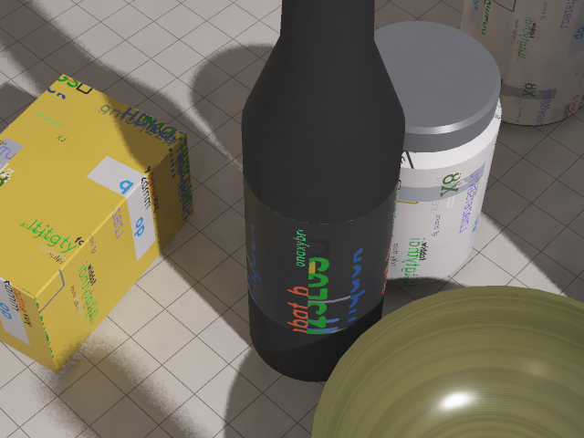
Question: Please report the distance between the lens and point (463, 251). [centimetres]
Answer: Approx. 53.7 cm

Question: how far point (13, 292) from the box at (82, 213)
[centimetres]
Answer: Approx. 4.5 cm

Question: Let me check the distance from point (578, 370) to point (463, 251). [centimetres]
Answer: Approx. 8.0 cm

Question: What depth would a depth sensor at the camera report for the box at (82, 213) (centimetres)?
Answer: Approx. 49.4 cm

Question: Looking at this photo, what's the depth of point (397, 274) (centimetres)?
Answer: Approx. 53.2 cm

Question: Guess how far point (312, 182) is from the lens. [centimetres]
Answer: Approx. 40.5 cm

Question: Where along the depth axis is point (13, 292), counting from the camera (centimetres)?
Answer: Approx. 47.6 cm

